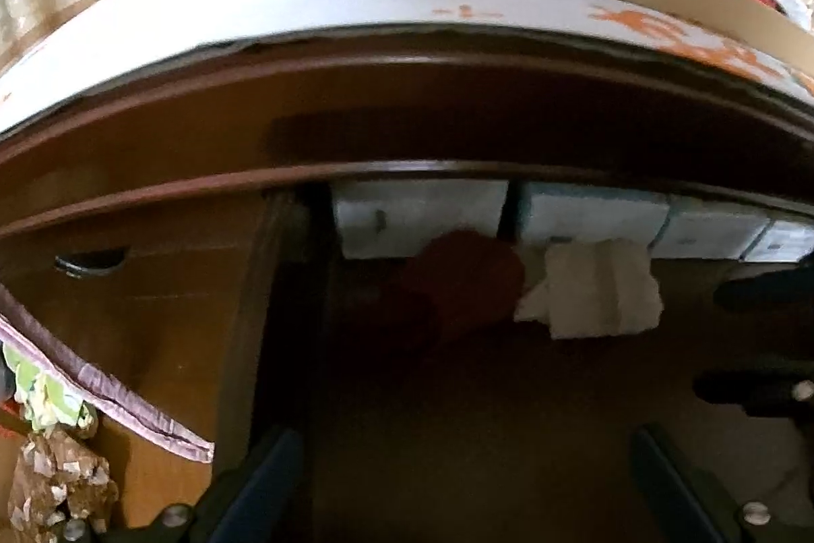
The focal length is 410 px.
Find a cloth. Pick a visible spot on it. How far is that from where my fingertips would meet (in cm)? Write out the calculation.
Where the fingertips would meet: at (463, 419), depth ≈ 13.1 cm
Cloth: at (601, 287), depth ≈ 20.6 cm
Ahead = object depth − fingertip depth = 20.6 − 13.1 = 7.5 cm
Right of the fingertips ≈ 7.2 cm
Down from the fingertips ≈ -4.7 cm
Total distance = √(ahead² + right² + down²) = √(7.5² + 7.2² + (-4.7)²) = 11.4 cm
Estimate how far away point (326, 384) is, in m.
0.19
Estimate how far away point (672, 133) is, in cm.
12.1
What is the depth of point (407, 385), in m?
0.20
